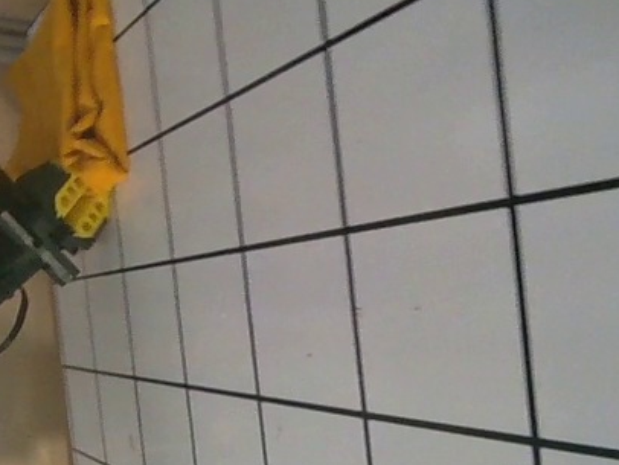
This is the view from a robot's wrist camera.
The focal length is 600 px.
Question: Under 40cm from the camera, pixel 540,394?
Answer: yes

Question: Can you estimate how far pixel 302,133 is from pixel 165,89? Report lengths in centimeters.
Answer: roughly 17.1cm

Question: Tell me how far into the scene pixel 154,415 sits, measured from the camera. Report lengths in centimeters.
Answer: roughly 51.8cm

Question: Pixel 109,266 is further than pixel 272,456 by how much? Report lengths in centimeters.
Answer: roughly 19.3cm

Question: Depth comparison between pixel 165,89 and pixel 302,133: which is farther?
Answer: pixel 165,89

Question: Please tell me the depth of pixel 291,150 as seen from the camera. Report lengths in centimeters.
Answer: roughly 35.8cm

